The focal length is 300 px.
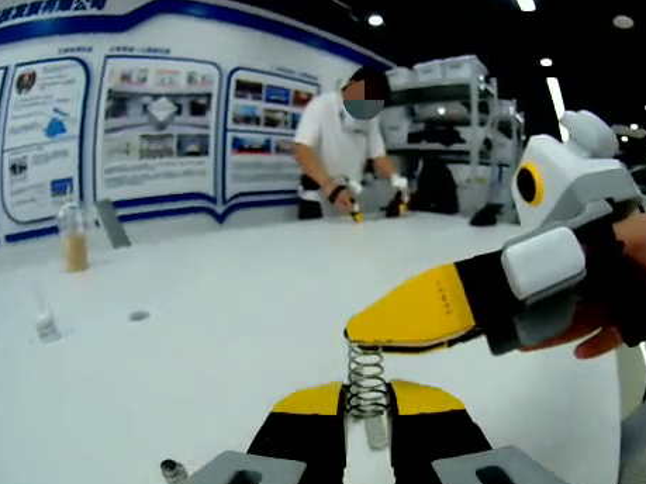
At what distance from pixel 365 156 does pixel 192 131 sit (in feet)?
4.305

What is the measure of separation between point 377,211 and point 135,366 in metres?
1.553

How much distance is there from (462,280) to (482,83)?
254.1 cm

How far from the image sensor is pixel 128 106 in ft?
5.199

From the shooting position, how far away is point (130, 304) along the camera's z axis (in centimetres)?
44.7

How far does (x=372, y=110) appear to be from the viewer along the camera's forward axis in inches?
54.27

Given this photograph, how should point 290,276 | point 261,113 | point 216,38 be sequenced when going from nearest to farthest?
point 290,276, point 216,38, point 261,113

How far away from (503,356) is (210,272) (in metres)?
0.588

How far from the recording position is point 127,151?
1667 millimetres

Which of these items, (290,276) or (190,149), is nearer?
(290,276)

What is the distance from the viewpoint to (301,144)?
4.669ft

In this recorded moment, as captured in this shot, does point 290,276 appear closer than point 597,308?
No

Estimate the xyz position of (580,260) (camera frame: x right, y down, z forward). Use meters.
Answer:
(0.095, 0.007, 0.080)

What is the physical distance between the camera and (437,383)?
0.273m

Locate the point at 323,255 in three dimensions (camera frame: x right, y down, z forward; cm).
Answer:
(0.0, 3.5, 79.1)

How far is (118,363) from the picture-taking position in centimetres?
28.4

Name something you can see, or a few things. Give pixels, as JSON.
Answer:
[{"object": "spring", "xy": [366, 383]}]

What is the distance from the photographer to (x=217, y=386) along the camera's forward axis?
27.5cm
